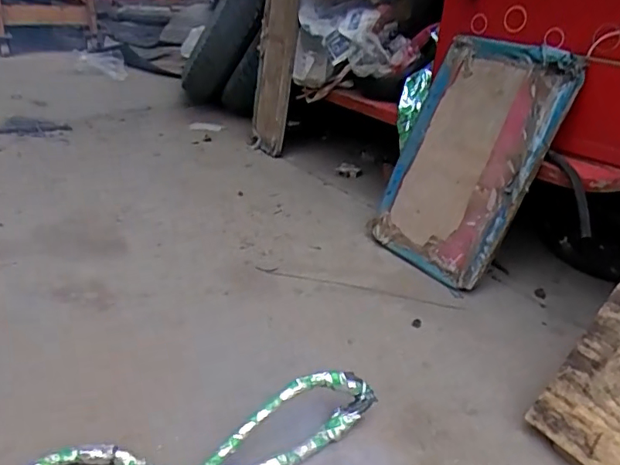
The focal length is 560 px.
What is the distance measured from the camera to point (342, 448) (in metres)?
0.695

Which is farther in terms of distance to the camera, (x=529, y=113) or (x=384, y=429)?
(x=529, y=113)

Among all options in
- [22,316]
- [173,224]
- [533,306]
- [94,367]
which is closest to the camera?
[94,367]

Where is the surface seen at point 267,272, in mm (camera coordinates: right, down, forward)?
(-77, 73, 1017)

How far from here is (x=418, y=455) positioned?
69.9 centimetres

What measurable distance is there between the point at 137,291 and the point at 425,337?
0.490 metres

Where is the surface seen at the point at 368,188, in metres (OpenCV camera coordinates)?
(0.144, -0.109, 1.367)

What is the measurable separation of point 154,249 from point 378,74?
62.6cm

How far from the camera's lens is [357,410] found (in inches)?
28.37

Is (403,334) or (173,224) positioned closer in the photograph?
(403,334)

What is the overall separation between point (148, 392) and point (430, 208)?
0.607m

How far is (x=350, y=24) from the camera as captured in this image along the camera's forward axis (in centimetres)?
121.6

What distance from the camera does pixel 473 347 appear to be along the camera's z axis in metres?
0.891

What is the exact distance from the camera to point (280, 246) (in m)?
1.114

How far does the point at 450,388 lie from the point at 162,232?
640mm

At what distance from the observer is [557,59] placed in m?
0.925

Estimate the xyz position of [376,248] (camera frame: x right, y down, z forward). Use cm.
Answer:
(13.2, 3.2, 111.3)

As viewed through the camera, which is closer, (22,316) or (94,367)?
(94,367)

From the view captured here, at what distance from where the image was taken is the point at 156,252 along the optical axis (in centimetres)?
106.0

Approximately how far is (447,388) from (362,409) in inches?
6.00

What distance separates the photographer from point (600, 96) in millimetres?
900

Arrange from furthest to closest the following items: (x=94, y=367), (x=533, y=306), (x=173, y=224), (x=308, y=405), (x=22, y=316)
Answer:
(x=173, y=224), (x=533, y=306), (x=22, y=316), (x=94, y=367), (x=308, y=405)

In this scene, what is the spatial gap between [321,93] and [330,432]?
2.846 feet
